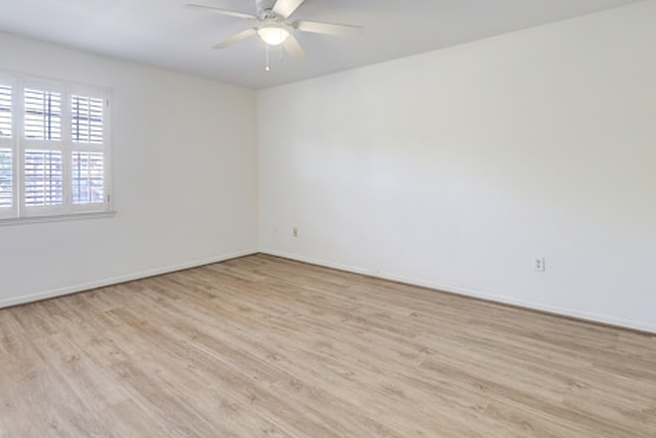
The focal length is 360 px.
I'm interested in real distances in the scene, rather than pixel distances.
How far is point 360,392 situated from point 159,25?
10.6ft

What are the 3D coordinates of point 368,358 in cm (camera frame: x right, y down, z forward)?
(27, 93, 251)

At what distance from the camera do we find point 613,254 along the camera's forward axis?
119 inches

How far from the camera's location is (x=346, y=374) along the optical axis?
90.5 inches

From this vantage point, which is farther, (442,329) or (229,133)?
(229,133)

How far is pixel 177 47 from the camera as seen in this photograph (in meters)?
3.45

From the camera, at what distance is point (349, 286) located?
406 centimetres

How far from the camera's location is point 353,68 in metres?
4.31

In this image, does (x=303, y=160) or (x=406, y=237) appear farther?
(x=303, y=160)

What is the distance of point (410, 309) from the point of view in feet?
11.1

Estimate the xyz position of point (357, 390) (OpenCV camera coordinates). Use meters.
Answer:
(0.16, 0.97, 2.15)

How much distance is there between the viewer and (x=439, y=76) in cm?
371

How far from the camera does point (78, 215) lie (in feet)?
12.0

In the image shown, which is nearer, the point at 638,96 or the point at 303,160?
the point at 638,96

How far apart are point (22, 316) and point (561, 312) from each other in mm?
4682

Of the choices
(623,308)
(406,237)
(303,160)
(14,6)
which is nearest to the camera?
(14,6)

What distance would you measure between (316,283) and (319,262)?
2.69ft

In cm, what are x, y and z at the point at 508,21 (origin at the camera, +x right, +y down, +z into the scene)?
(154, -170, 301)

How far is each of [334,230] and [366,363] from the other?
247cm

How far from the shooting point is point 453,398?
209cm

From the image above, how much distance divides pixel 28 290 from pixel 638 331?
17.4ft

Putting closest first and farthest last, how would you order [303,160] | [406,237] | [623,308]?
[623,308], [406,237], [303,160]

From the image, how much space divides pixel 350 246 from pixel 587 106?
2.78 metres
